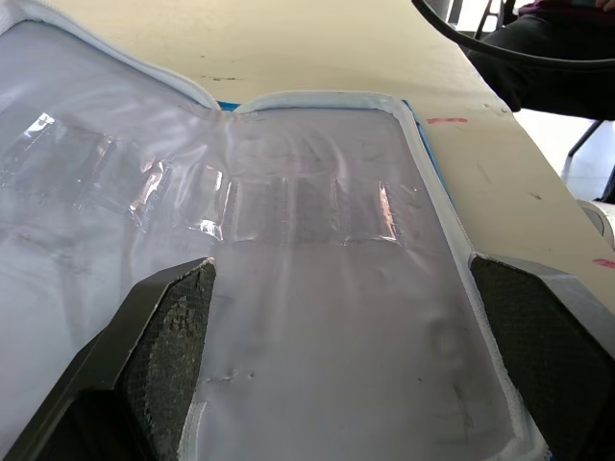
I want to know how far point (x=454, y=174) is from the camera.
(a) 9 centimetres
(b) 15 centimetres
b
Is it the case that point (x=165, y=432) lies farther from the camera than point (x=537, y=209)?
(a) No
(b) Yes
a
Please estimate how far point (x=332, y=217) lies from point (x=537, y=209).
(a) 8 centimetres
(b) 13 centimetres
a
Work out whether point (x=379, y=400) or point (x=341, y=180) is the more distant one.
(a) point (x=341, y=180)
(b) point (x=379, y=400)
a
what is distance between point (x=454, y=174) and point (x=165, y=432)
(a) 13 centimetres
(b) 8 centimetres
a
Checking: how far is point (x=70, y=342) from my camera right now?
(a) 3 centimetres
(b) 9 centimetres
(c) 4 centimetres
(d) 6 centimetres
b
Where along the depth axis is point (x=332, y=217), counting from the camera?
(a) 12 centimetres
(b) 8 centimetres
a
